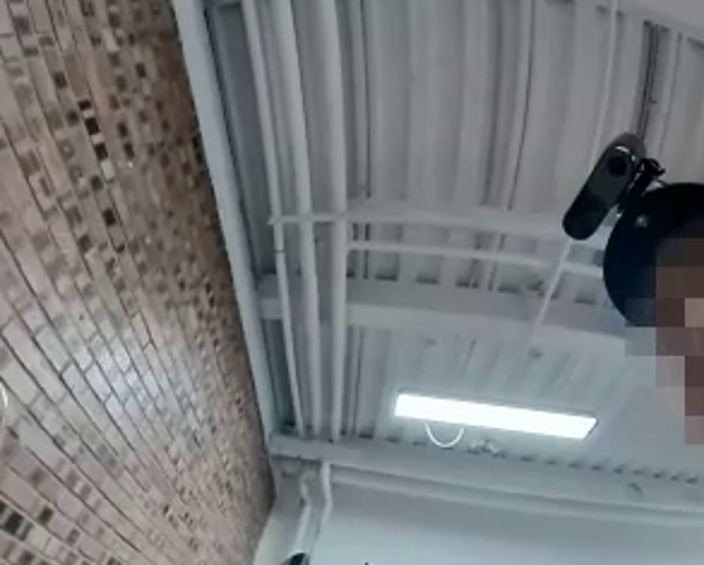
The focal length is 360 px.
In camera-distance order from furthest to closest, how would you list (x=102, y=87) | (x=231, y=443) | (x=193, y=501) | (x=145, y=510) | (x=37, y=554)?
(x=231, y=443) → (x=193, y=501) → (x=145, y=510) → (x=102, y=87) → (x=37, y=554)

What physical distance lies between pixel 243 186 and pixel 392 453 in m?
2.301

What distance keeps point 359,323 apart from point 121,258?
1550 millimetres

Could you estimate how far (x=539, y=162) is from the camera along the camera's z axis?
1.893m

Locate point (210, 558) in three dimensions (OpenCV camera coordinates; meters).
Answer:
(-0.766, 1.582, 1.577)

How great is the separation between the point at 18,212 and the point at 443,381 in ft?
8.970

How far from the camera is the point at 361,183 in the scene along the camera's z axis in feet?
6.806

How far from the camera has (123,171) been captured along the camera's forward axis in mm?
932

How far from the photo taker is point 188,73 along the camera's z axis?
1.272 meters

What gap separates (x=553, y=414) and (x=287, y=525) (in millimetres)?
2456

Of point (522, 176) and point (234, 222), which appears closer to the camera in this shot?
point (234, 222)

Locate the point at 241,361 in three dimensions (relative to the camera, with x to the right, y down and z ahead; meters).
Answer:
(-0.612, 0.429, 1.949)

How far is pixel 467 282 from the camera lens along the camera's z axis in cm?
232.8

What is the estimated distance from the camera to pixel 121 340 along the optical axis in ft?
3.004

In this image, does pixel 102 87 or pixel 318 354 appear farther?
pixel 318 354

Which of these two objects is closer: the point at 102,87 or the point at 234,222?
the point at 102,87

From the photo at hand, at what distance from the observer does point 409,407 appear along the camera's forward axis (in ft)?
7.029

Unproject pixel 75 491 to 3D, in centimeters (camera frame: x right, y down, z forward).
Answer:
(-72.4, 52.2, 66.4)

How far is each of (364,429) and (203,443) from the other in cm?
196.7

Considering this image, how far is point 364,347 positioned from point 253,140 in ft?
5.118

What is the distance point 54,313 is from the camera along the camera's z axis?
667 millimetres

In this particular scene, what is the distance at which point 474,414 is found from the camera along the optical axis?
212.2 centimetres

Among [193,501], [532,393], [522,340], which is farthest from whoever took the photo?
[532,393]
